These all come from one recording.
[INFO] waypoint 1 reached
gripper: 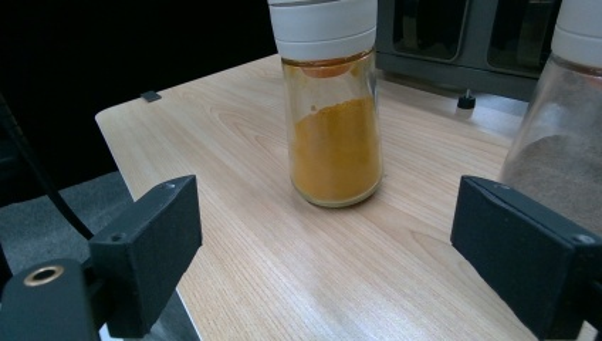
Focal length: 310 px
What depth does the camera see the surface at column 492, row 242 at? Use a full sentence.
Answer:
The picture puts the surface at column 492, row 242 at a depth of 8.1 cm.
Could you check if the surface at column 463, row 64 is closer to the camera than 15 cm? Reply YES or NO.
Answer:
NO.
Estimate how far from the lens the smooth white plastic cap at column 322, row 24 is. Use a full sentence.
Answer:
The smooth white plastic cap at column 322, row 24 lies at roughly 14.6 cm from the camera.
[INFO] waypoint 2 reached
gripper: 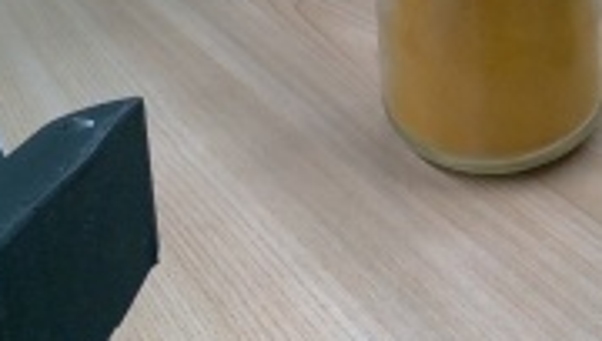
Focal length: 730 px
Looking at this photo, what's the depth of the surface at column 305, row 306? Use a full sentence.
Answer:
Looking through the camera, the surface at column 305, row 306 is about 18.3 cm away.
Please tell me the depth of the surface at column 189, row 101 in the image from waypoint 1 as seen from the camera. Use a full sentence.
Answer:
Looking through the camera, the surface at column 189, row 101 in the image from waypoint 1 is about 42.3 cm away.
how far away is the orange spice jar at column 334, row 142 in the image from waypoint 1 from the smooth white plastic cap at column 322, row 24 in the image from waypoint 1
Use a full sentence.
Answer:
The Euclidean distance from the smooth white plastic cap at column 322, row 24 in the image from waypoint 1 to the orange spice jar at column 334, row 142 in the image from waypoint 1 measures 6.5 cm.
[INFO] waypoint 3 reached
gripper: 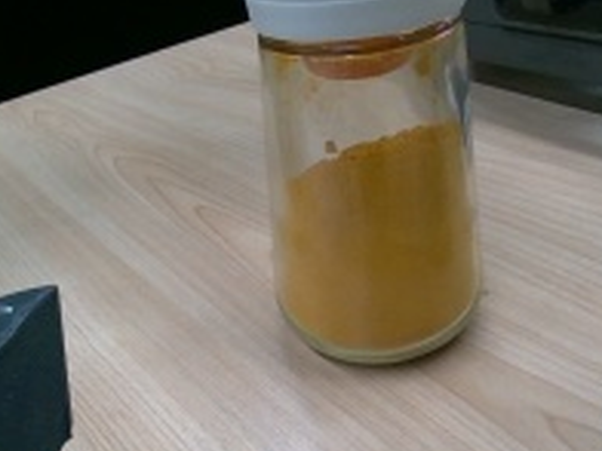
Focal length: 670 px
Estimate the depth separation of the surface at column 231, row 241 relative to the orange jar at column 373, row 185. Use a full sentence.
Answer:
The offset in depth of the surface at column 231, row 241 relative to the orange jar at column 373, row 185 is 10.0 cm.
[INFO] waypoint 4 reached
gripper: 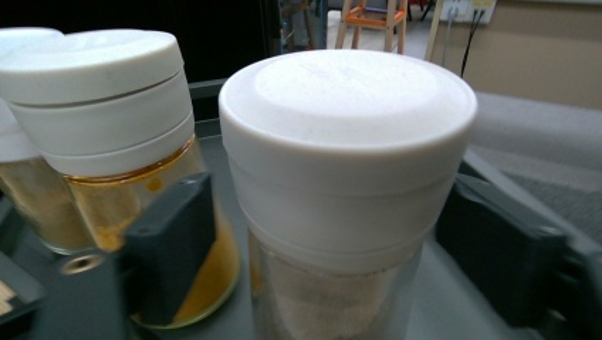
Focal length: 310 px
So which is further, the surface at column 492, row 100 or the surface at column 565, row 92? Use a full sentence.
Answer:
Measured from the camera, the farther of the surface at column 492, row 100 and the surface at column 565, row 92 is the surface at column 492, row 100.
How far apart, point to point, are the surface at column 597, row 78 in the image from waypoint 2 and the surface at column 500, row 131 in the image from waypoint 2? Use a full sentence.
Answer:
The estimated distance from the surface at column 500, row 131 in the image from waypoint 2 to the surface at column 597, row 78 in the image from waypoint 2 is 3.3 cm.
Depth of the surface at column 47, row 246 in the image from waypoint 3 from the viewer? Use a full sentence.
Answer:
Looking through the camera, the surface at column 47, row 246 in the image from waypoint 3 is about 29.2 cm away.
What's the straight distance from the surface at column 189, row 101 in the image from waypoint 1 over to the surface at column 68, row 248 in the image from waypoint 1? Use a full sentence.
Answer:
A string stretched from the surface at column 189, row 101 in the image from waypoint 1 to the surface at column 68, row 248 in the image from waypoint 1 would measure 94.6 cm.
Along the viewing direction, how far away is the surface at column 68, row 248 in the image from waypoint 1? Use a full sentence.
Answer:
The distance between the lens and the surface at column 68, row 248 in the image from waypoint 1 is 103.3 cm.
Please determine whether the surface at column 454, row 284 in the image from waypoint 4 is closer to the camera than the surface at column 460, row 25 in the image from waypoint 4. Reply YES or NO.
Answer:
YES.
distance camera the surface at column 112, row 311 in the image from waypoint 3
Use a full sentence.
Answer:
The picture puts the surface at column 112, row 311 in the image from waypoint 3 at a depth of 24.1 cm.
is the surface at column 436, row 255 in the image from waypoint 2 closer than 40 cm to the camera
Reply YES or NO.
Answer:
YES.
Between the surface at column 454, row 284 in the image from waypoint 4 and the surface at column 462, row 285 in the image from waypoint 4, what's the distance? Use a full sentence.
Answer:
The estimated distance from the surface at column 462, row 285 in the image from waypoint 4 to the surface at column 454, row 284 in the image from waypoint 4 is 0.4 cm.
